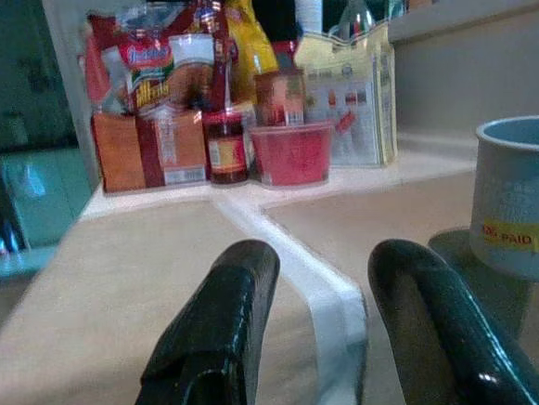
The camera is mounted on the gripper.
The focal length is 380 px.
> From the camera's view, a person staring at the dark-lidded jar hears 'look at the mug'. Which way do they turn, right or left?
Right.
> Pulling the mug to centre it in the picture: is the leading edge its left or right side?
Left.
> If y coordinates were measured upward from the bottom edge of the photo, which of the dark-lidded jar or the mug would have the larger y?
The dark-lidded jar.
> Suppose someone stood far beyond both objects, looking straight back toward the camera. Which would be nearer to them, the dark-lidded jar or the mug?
The dark-lidded jar.
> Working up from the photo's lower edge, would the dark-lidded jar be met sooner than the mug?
No.
